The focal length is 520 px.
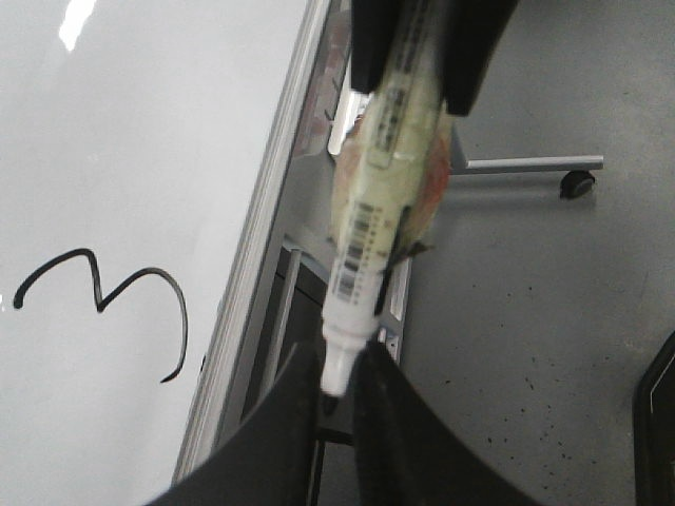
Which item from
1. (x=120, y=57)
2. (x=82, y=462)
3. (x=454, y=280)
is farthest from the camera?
(x=454, y=280)

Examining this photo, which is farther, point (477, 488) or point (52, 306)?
point (52, 306)

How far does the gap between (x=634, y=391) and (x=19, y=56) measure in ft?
3.321

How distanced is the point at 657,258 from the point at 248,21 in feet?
3.110

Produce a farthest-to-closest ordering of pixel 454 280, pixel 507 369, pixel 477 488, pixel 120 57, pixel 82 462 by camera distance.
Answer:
pixel 454 280 > pixel 507 369 > pixel 120 57 > pixel 82 462 > pixel 477 488

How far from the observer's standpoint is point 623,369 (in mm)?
943

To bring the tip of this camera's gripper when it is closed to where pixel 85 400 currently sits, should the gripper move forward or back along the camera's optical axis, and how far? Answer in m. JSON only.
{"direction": "forward", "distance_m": 0.151}

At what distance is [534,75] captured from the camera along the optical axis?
1.286 metres

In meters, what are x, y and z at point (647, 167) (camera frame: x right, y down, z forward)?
(0.641, -0.134, 1.091)

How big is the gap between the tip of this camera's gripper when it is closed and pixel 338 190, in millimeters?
45

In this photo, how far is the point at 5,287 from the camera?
0.256m

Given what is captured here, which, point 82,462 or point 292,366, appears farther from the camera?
point 82,462

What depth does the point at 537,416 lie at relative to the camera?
96.2 cm

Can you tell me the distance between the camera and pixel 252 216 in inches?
13.63

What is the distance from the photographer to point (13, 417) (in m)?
0.248

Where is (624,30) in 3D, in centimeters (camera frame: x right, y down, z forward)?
(68.1, -47.9, 124.7)

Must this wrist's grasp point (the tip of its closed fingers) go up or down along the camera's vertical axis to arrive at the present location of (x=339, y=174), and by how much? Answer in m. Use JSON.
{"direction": "up", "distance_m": 0.047}

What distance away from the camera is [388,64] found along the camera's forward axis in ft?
0.363

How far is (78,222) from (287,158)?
0.142m

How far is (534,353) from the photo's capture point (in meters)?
1.014

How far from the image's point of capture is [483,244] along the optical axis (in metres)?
1.152

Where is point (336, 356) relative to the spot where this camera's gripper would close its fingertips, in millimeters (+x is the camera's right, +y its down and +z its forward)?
(0, -2, 11)

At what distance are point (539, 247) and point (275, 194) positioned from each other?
34.78 inches

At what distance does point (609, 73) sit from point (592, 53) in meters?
0.073

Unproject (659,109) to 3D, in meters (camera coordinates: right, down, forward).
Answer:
(0.695, -0.265, 1.135)

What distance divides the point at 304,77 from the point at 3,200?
214 millimetres

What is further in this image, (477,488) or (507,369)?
(507,369)
